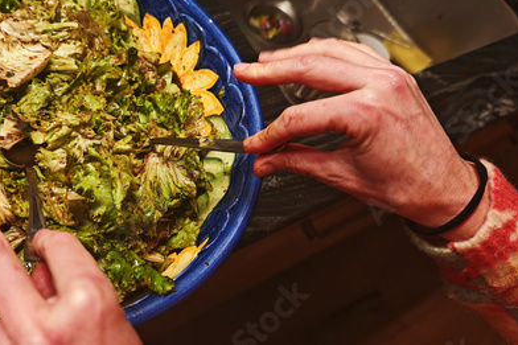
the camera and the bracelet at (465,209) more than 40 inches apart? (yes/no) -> No.
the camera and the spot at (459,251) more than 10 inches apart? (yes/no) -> Yes.
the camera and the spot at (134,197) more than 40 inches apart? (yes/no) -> No.
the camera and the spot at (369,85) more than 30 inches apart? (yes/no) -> No.
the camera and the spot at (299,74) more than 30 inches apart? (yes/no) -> No.
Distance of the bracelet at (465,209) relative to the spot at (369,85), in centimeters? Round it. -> Around 13 centimeters, point to point.
